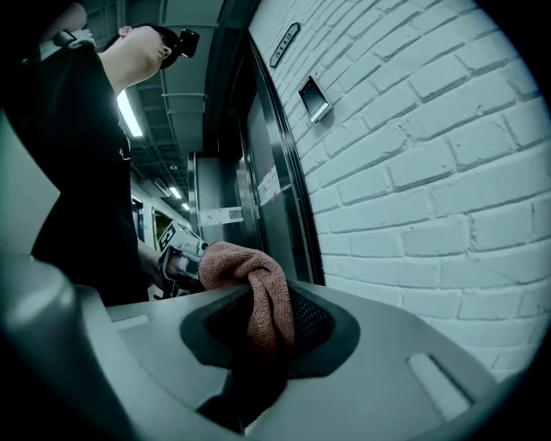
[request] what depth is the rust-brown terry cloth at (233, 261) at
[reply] roughly 0.099 m
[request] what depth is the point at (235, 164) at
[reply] roughly 2.382 m
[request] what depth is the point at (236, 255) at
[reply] roughly 0.100 m
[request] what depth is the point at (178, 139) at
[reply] roughly 2.162 m
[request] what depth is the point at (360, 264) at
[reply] roughly 0.270 m
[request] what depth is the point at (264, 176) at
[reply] roughly 1.160 m
